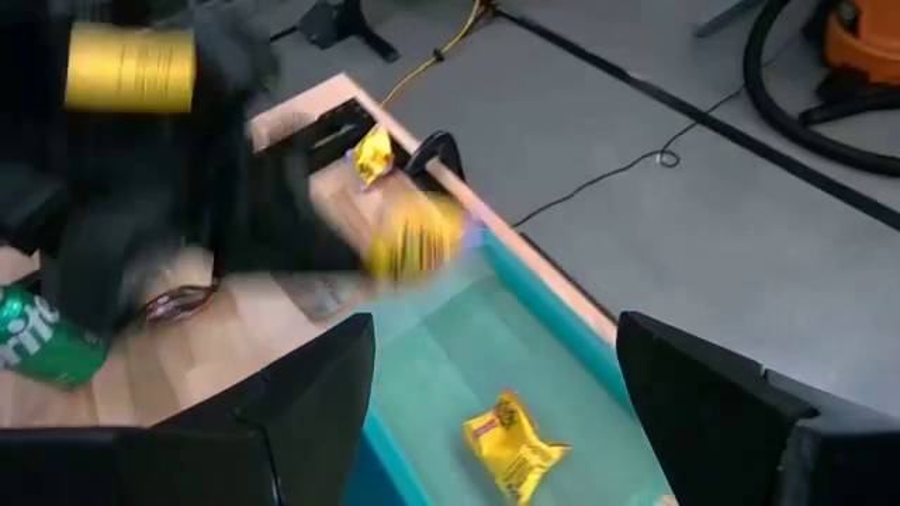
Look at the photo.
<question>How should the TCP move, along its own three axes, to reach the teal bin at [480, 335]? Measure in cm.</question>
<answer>right by 1cm, down by 17cm, forward by 29cm</answer>
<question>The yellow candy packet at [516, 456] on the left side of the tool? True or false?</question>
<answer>false</answer>
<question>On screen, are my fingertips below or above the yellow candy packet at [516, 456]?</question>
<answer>above</answer>
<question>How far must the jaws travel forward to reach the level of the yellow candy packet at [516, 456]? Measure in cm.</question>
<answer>roughly 18cm</answer>
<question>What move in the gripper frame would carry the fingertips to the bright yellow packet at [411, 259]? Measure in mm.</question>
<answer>left by 35mm, down by 31mm, forward by 126mm</answer>
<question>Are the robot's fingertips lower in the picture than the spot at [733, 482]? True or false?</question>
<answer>false</answer>
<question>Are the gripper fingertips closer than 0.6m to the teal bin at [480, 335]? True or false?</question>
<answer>true</answer>
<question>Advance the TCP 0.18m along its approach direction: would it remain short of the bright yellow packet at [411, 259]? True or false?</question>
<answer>false</answer>
